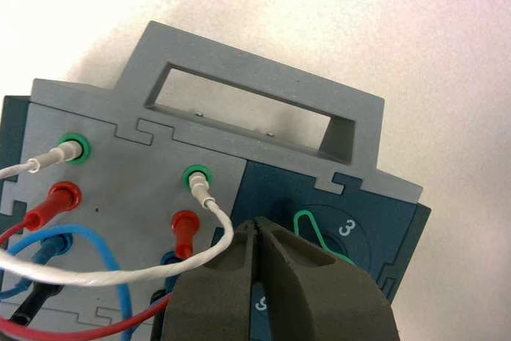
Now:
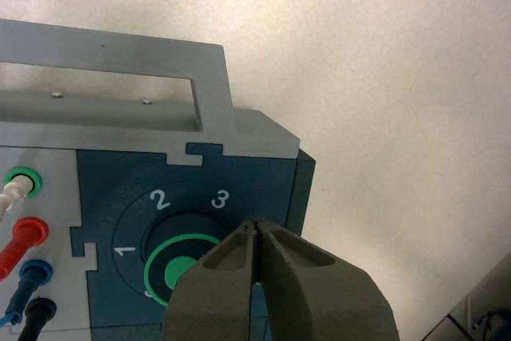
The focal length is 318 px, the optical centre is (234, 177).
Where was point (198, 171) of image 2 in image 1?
[336, 199]
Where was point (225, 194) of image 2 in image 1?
[352, 224]
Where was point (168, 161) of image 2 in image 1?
[316, 185]
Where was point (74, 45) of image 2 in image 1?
[277, 77]
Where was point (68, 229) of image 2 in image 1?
[214, 229]
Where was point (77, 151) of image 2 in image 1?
[247, 161]
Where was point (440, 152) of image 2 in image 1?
[502, 231]
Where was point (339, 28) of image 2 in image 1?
[433, 104]
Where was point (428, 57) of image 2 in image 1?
[504, 142]
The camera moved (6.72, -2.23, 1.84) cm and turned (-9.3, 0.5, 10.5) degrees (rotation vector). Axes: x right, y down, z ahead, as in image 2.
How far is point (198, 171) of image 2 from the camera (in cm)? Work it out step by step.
Same point in image 1: (336, 199)
Lens distortion: small
Corrected for the turn = (336, 199) rotated by (9.3, -0.5, -10.5) degrees = (331, 129)
Shift in x = 331 - 198 = 133 px
Pixels from centre = 331 - 234 = 97 px
Depth = (focal length · move right - pixels from centre · move ahead) / shift = (318 · 6.72 - 97 · 1.84) / 133 = (2136.96 - 178.48) / 133 = 1958.48 / 133 = 14.7 cm
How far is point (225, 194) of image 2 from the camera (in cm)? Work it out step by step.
Same point in image 1: (352, 224)
Lens distortion: small
Corrected for the turn = (352, 224) rotated by (9.3, -0.5, -10.5) degrees = (350, 150)
Shift in x = 350 - 225 = 125 px
Pixels from centre = 350 - 234 = 116 px
Depth = (focal length · move right - pixels from centre · move ahead) / shift = (318 · 6.72 - 116 · 1.84) / 125 = (2136.96 - 213.44) / 125 = 1923.52 / 125 = 15.4 cm
